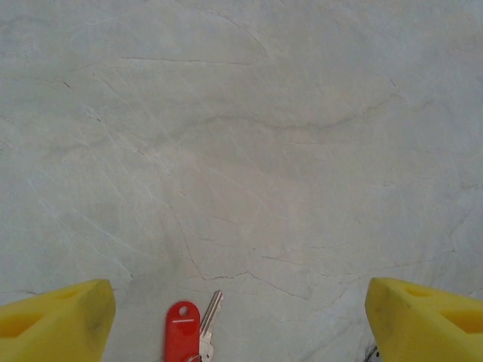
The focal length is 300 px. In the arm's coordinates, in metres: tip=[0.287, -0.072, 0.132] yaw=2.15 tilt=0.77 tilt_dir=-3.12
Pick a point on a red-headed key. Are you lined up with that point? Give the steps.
Red-headed key: at (182, 335)
Spot straight below the gripper: (158, 263)
Gap right in the picture ≈ 0.015 m
Gap up in the picture ≈ -0.046 m
Picture right, in the arm's axes = (cos(yaw), sin(yaw)) = (cos(2.15), sin(2.15)) = (-0.547, 0.837)
Picture up, in the arm's axes = (-sin(yaw), cos(yaw)) = (-0.837, -0.547)
Move = gap right × picture right + gap up × picture up = 0.015 × (-0.547, 0.837) + (-0.046) × (-0.837, -0.547) = (0.030, 0.038) m
New position = tip + move = (0.287, -0.072) + (0.030, 0.038) = (0.317, -0.034) m
Length of the move = √(0.030² + 0.038²) = 0.048 m
Lined up (within 0.02 m)? 0.048 ≥ 0.02, so no
